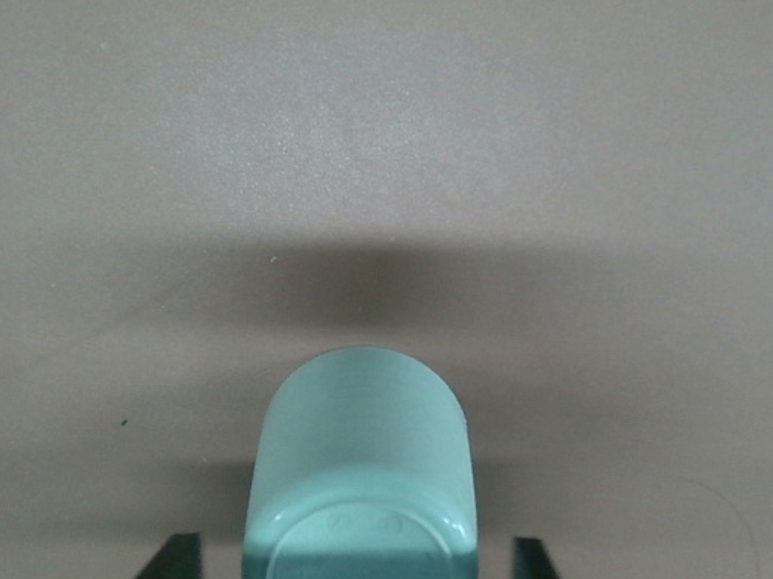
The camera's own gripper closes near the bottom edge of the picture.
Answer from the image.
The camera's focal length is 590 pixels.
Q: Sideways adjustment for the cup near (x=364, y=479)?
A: right 0.1 inches
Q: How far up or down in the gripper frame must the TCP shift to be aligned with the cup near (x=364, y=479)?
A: up 1.3 inches
